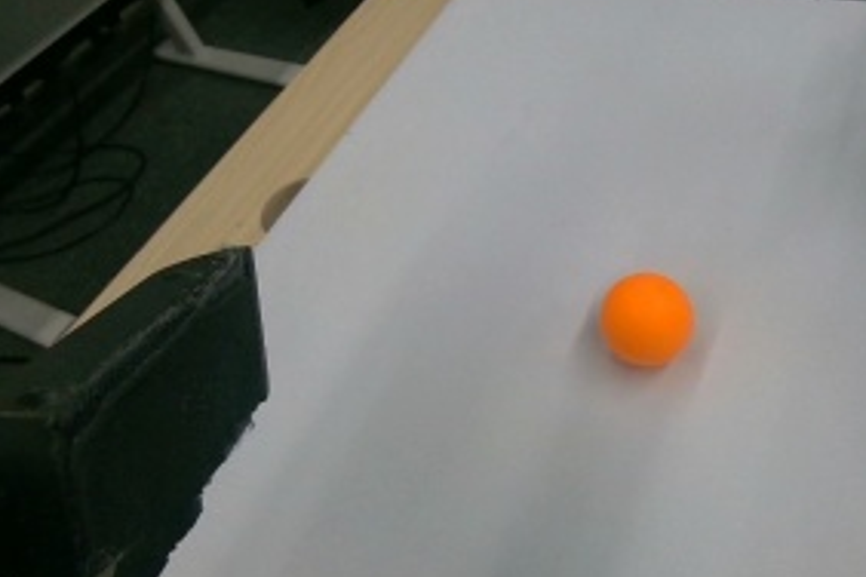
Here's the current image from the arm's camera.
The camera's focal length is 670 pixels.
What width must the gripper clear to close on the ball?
40 millimetres.
